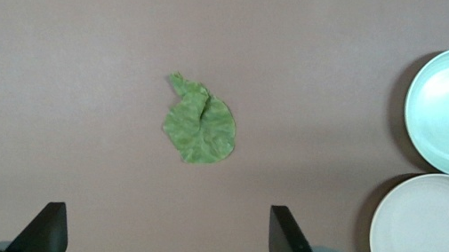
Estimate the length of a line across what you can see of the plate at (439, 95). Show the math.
Physical size ≈ 17.0 cm
Edge pixels: (438, 55), (438, 169)
Size in pixels = 169 - 55 = 114 px
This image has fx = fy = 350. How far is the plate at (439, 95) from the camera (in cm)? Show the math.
Distance from the camera = focal length · physical size / size in pixels = 350 · 17.0 / 114 = 52.2 cm
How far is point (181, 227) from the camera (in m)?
0.54
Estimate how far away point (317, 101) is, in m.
0.54
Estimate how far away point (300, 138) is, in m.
0.54
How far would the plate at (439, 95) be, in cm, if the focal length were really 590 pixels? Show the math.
Distance from the camera = focal length · physical size / size in pixels = 590 · 17.0 / 114 = 88.0 cm
